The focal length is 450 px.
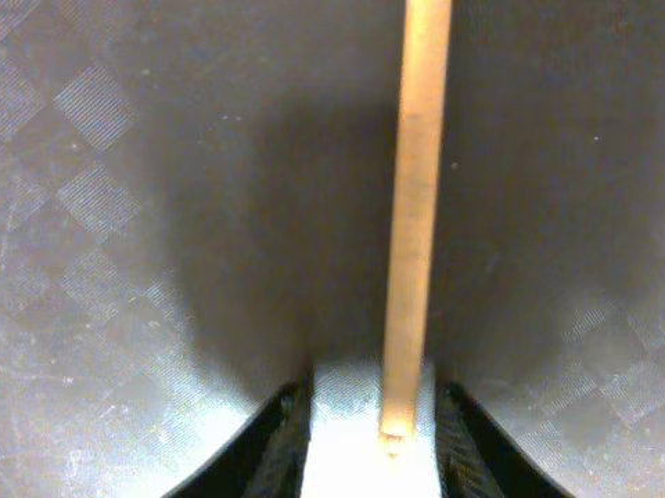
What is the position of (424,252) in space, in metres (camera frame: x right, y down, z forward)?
(0.018, 0.001, 0.086)

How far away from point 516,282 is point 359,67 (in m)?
0.052

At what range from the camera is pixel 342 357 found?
9.5cm

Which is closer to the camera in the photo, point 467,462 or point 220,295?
point 467,462

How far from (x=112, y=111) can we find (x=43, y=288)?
0.039 meters

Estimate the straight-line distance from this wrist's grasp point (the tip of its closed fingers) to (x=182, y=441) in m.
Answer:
0.041

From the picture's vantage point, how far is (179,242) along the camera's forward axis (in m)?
0.092

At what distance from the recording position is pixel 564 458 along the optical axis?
97 millimetres

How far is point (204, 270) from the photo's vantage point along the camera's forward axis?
0.093 metres

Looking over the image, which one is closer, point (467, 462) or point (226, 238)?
point (467, 462)

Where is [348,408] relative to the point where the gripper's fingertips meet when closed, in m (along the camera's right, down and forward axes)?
(-0.003, 0.001, 0.003)

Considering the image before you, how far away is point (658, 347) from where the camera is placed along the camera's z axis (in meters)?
0.090

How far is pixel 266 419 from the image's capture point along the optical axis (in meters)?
0.077

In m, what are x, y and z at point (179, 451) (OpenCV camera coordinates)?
(-0.034, 0.046, 0.103)

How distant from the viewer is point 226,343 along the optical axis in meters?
0.096

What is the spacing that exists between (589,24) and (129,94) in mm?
84

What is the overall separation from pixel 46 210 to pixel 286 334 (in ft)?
0.174

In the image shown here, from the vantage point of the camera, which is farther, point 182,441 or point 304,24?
point 182,441

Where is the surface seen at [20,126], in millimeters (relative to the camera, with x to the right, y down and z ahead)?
(-59, -23, 88)

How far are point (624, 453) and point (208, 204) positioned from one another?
0.105 metres

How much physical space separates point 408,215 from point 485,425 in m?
0.039

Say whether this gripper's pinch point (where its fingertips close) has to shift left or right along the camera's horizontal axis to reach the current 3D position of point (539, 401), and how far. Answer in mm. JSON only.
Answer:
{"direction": "right", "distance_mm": 39}

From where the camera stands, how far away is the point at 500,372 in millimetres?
93

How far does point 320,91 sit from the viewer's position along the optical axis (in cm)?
8.3
